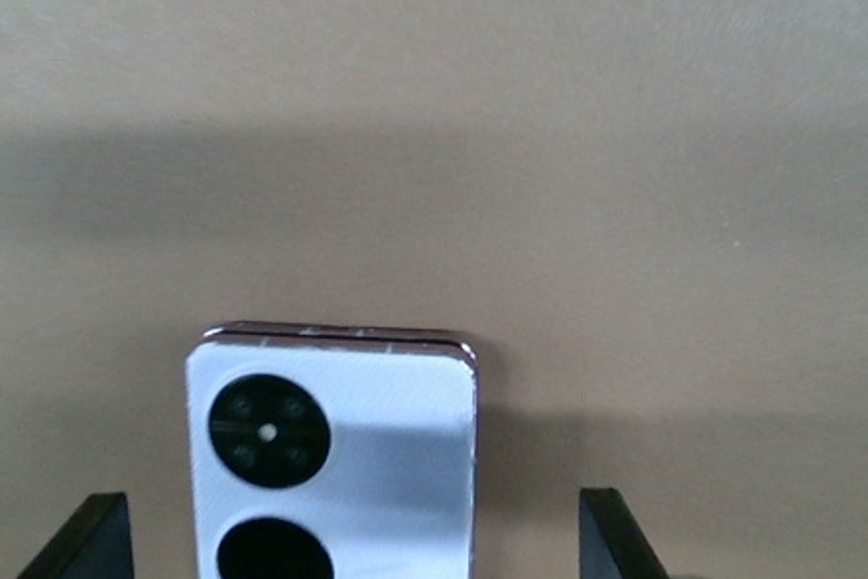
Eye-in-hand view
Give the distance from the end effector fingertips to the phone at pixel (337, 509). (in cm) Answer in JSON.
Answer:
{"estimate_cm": 2.6}
